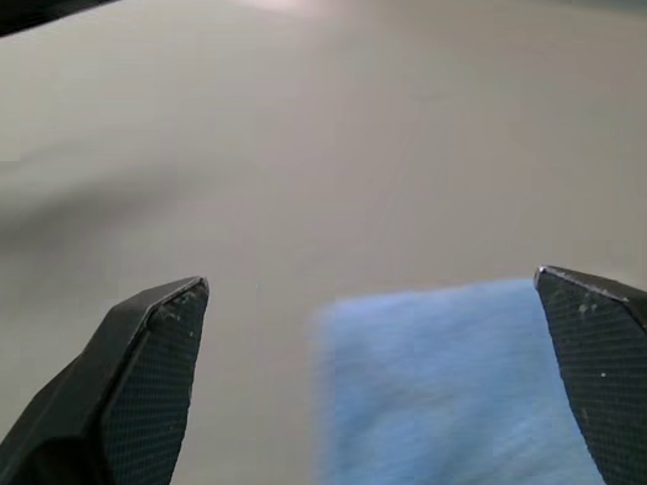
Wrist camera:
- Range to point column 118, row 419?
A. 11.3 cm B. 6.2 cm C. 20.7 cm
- B
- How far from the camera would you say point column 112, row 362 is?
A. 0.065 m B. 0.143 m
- A
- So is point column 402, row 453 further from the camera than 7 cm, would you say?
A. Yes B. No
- A
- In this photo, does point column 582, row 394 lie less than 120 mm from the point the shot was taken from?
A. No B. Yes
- B
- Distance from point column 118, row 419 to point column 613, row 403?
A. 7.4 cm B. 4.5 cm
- A
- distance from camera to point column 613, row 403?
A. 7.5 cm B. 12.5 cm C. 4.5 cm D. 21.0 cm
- A
